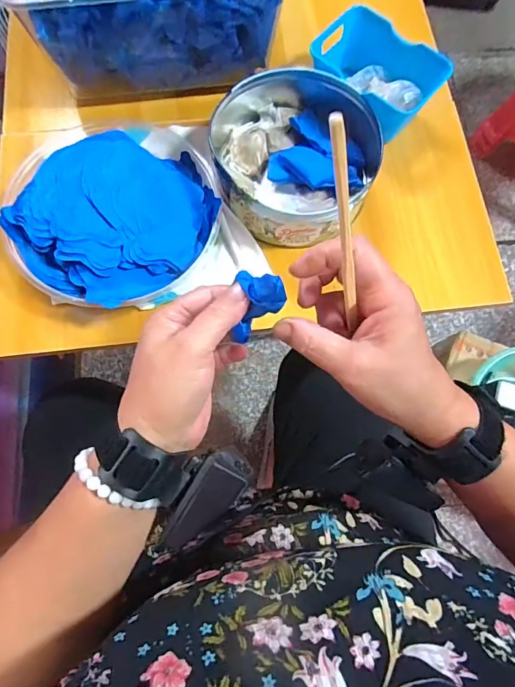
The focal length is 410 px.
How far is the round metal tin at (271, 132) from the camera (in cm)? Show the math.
Edge pixels: (295, 67), (295, 247)
Real size ≈ 21.3 cm
Apparent size = 247 - 67 = 180 px
Distance = focal length · real size / apparent size = 410 · 21.3 / 180 = 48.5 cm
